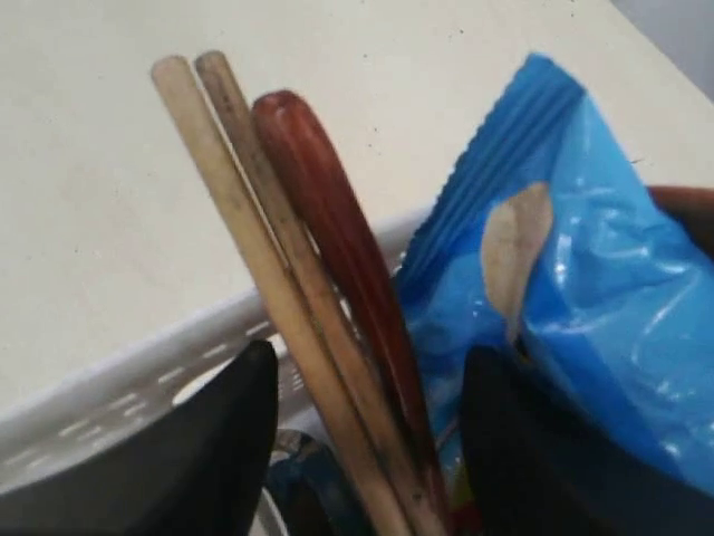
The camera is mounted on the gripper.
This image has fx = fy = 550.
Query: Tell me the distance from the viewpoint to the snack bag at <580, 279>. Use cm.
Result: Roughly 7.9 centimetres.
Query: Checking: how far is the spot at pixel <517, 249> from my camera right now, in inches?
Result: Roughly 3.4 inches.
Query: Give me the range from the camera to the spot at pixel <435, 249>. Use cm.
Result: About 10.2 centimetres.
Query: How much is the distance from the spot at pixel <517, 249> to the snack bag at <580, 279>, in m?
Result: About 0.010 metres, straight-line.
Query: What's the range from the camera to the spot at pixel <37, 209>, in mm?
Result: It's 199 millimetres away.
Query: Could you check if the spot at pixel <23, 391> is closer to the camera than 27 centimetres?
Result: yes
